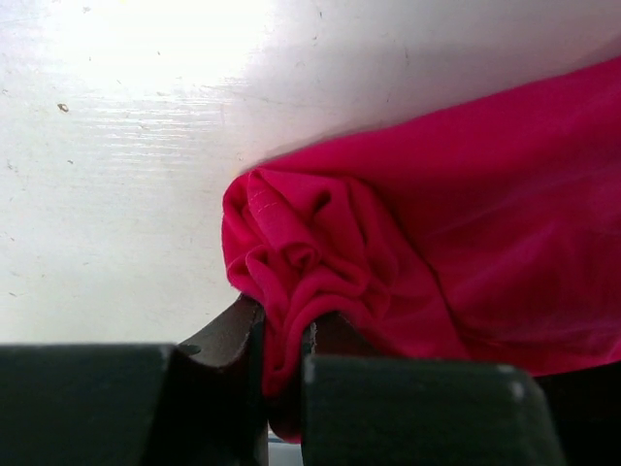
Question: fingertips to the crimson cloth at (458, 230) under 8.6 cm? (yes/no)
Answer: yes

